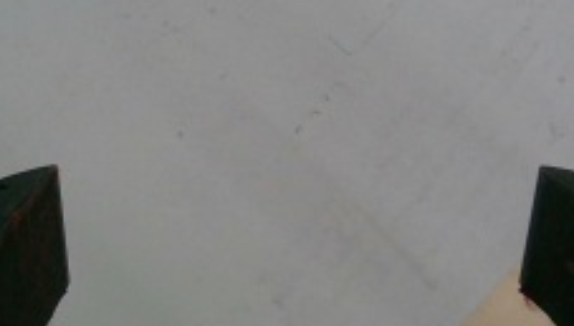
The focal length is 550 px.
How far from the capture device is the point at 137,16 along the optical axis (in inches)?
11.26

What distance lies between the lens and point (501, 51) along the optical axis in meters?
0.283

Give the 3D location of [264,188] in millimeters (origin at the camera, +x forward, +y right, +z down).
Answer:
(275, -12, 13)

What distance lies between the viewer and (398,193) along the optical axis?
0.901 feet

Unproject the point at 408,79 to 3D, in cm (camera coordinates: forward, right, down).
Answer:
(28.1, 6.0, -4.2)

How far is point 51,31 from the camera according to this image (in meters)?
0.285

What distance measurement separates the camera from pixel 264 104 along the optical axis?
0.280m

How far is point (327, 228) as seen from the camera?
273 millimetres

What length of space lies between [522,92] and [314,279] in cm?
13.8

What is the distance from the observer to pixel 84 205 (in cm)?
27.4

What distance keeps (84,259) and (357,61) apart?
6.72 inches

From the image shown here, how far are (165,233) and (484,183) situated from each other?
6.24 inches

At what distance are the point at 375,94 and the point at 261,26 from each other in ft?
0.224

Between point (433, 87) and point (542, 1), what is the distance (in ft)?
0.231

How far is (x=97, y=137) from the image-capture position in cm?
27.8

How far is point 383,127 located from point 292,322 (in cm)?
10.6

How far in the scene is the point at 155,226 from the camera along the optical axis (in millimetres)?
273

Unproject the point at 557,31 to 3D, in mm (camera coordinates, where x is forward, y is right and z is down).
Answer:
(284, 134, -66)
